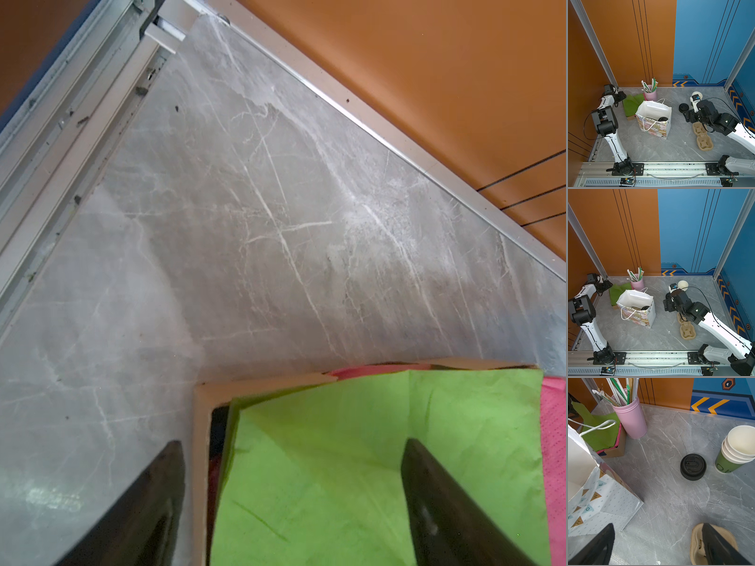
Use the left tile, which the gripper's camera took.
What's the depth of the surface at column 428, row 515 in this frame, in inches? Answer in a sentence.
The surface at column 428, row 515 is at a depth of 3.0 in.
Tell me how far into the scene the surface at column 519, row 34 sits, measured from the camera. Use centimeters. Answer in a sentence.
Measured from the camera, the surface at column 519, row 34 is 19.6 cm away.
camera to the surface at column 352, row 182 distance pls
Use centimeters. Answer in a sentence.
In this image, the depth of the surface at column 352, row 182 is roughly 23.5 cm.
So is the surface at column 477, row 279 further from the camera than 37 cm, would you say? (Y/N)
N
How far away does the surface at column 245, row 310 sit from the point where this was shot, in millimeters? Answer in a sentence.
Measured from the camera, the surface at column 245, row 310 is 192 mm away.
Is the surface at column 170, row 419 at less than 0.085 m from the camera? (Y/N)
N
